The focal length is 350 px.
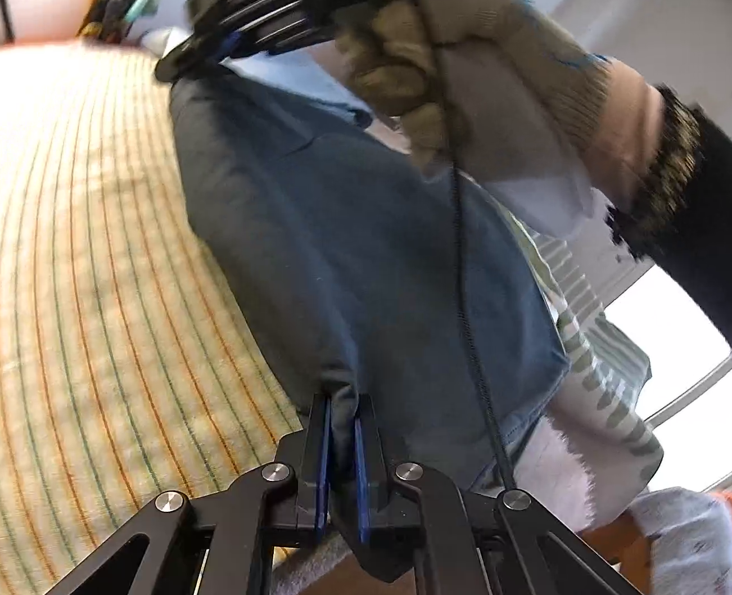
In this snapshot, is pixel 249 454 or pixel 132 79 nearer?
pixel 249 454

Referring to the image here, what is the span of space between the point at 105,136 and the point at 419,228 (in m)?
0.216

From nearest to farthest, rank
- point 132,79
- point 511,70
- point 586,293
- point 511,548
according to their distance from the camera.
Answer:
point 511,548 < point 511,70 < point 132,79 < point 586,293

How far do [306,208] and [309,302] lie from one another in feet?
0.211

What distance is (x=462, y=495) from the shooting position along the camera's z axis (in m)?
0.069

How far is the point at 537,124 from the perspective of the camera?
10.7 centimetres

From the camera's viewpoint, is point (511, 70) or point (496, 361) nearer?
point (511, 70)

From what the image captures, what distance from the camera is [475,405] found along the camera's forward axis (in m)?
0.155

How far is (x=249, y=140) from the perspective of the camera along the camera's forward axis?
0.170 meters

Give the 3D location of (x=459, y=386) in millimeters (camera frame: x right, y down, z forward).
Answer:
(45, 42, 156)

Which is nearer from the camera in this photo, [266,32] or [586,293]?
[266,32]

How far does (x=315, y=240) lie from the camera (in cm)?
15.9

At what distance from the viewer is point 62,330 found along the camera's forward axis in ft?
0.286

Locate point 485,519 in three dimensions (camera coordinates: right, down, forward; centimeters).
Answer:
(2.7, 4.8, 6.0)

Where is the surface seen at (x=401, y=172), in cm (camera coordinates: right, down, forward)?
(2.5, -8.6, 22.5)

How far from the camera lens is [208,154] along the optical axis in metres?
0.148

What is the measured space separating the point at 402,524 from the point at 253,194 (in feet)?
0.447

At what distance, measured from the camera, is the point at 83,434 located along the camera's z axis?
74 mm

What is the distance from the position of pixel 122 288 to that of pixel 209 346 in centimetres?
4.4

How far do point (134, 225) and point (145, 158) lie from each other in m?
0.066

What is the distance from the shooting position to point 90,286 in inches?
4.10

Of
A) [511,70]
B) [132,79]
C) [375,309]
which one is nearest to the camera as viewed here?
[511,70]

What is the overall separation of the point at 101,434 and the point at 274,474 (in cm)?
6.2
